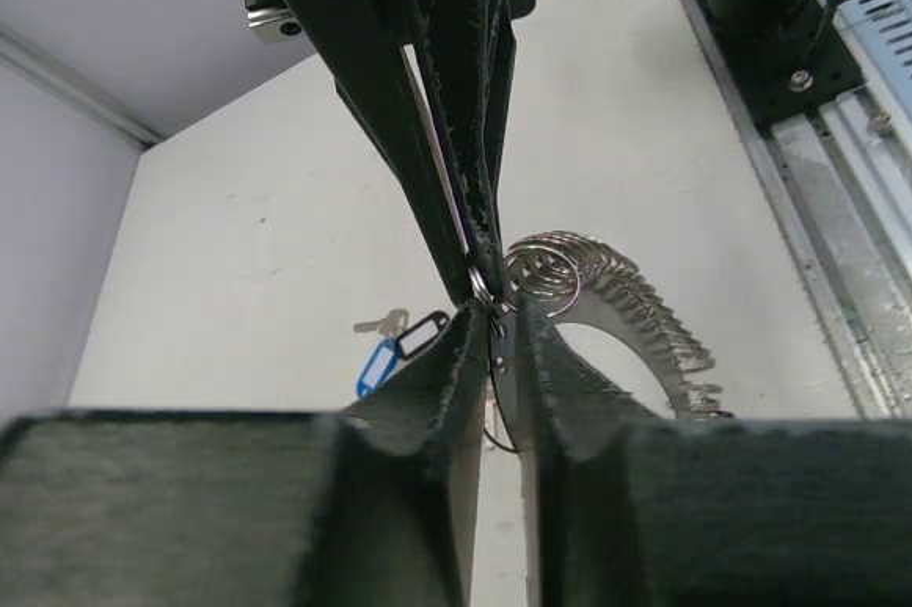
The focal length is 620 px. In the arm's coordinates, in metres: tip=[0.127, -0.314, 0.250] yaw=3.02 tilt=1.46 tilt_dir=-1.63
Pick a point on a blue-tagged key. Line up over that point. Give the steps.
Blue-tagged key: pixel (379, 375)
Going straight down, the gripper lands at: (503, 311)
Gap right in the image ≈ 0.005 m (measured in the arm's xy plane; from this camera angle, the point appears left of the landing spot)
Gap up in the image ≈ -0.033 m
Image right, in the arm's axes = (cos(yaw), sin(yaw)) = (cos(3.02), sin(3.02)) = (-0.993, 0.121)
Image up, in the arm's axes = (-sin(yaw), cos(yaw)) = (-0.121, -0.993)
Move = gap right × image right + gap up × image up = 0.005 × (-0.993, 0.121) + (-0.033) × (-0.121, -0.993) = (-0.001, 0.033) m
Goal = tip + move = (0.127, -0.314) + (-0.001, 0.033) = (0.126, -0.281) m
Distance to move = √((-0.001)² + 0.033²) = 0.033 m
Lined up already (within 0.02 m)? 0.033 ≥ 0.02, so no
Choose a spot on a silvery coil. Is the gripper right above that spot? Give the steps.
Silvery coil: pixel (542, 261)
Going straight down, the gripper lands at: (503, 311)
Gap right in the image ≈ 0.002 m
Gap up in the image ≈ 0.022 m
Image right, in the arm's axes = (cos(yaw), sin(yaw)) = (cos(3.02), sin(3.02)) = (-0.993, 0.121)
Image up, in the arm's axes = (-sin(yaw), cos(yaw)) = (-0.121, -0.993)
Move = gap right × image right + gap up × image up = 0.002 × (-0.993, 0.121) + 0.022 × (-0.121, -0.993) = (-0.005, -0.022) m
Goal = tip + move = (0.127, -0.314) + (-0.005, -0.022) = (0.122, -0.336) m
Distance to move = √((-0.005)² + (-0.022)²) = 0.023 m
Lined up (within 0.02 m)? 0.023 ≥ 0.02, so no
